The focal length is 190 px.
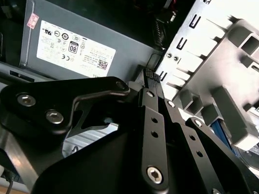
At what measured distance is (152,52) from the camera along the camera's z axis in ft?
0.651

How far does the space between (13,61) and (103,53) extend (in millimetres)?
109

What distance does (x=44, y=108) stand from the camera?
7.5cm

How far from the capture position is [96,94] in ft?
0.319

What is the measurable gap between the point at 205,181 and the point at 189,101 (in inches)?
12.42

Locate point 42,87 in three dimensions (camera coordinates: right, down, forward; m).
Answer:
(-0.037, -0.004, 0.084)

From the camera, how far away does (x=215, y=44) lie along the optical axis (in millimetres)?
344

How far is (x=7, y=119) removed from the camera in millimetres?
69

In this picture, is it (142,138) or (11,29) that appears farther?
(11,29)

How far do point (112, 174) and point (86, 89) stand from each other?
0.046 meters

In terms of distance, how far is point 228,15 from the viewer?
1.035 feet

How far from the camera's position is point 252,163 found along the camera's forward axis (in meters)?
0.316

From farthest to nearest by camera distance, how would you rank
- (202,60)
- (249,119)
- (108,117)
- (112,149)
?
1. (249,119)
2. (202,60)
3. (108,117)
4. (112,149)

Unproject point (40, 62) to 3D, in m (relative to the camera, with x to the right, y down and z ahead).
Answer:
(-0.098, -0.038, 0.215)

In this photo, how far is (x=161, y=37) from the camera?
24.1 centimetres

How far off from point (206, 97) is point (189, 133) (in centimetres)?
33.6

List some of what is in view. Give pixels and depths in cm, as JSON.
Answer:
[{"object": "holder", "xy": [240, 71], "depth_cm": 36.5}, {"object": "disk", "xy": [256, 160], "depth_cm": 32.9}]
